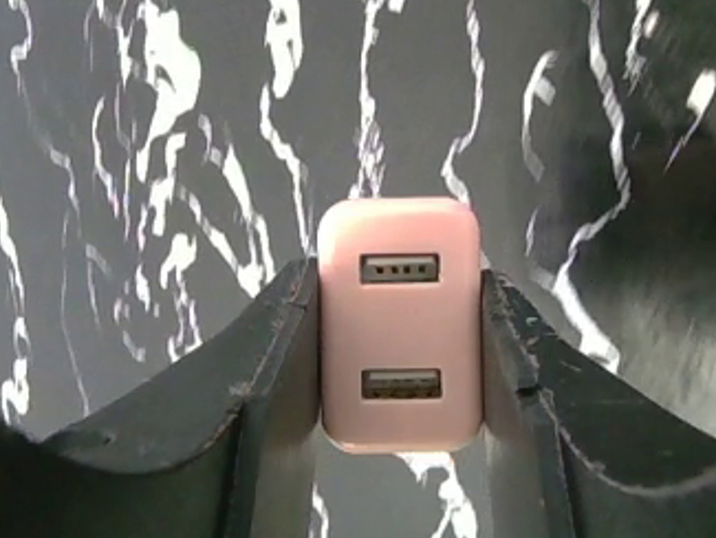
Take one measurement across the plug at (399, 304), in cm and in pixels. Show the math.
True size ≈ 3.9 cm
Edge pixels: (399, 199), (399, 450)
Apparent size = 450 − 199 = 251 px
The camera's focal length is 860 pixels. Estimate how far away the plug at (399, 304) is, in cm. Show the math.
Depth = focal length × true size ÷ apparent size = 860 × 3.9 ÷ 251 = 13.4 cm
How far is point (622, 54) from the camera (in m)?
0.189
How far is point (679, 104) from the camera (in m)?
0.183
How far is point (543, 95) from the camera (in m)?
0.202
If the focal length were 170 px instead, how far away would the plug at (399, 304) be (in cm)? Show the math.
Depth = focal length × true size ÷ apparent size = 170 × 3.9 ÷ 251 = 2.6 cm
